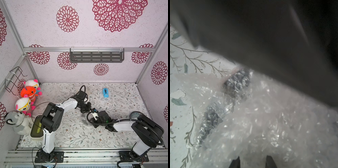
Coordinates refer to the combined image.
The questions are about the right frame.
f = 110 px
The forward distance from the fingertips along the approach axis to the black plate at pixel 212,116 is 5.9 cm.
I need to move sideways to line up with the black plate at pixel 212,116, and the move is 5.3 cm to the left.
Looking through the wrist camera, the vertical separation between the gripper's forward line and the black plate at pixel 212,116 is 0.3 cm up.
